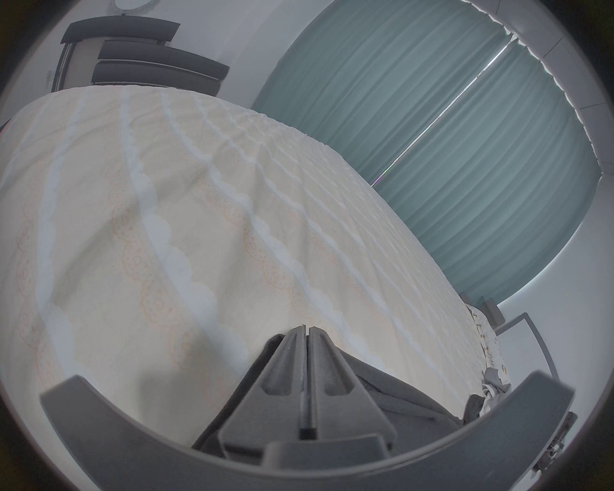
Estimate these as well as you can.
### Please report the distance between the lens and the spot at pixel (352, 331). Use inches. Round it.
Looks like 5 in.

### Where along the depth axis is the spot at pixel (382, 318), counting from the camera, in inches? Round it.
It's roughly 6 in from the lens.

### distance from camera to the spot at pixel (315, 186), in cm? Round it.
29 cm from the camera.

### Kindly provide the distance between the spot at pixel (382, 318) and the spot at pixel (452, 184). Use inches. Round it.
Roughly 56 in in a straight line.

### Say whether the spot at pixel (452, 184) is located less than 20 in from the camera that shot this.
No.

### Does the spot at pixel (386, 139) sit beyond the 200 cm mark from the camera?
No.

